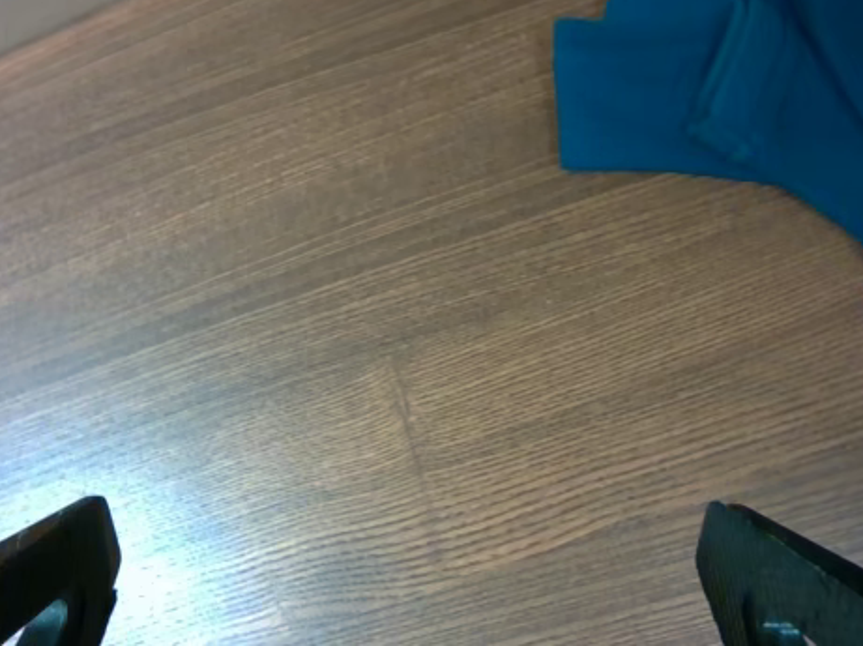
the bright blue soft fabric garment at (820, 83) L/R of the fingertips: right
remaining stroke from the gripper tips to the bright blue soft fabric garment at (820, 83): 8.6 in
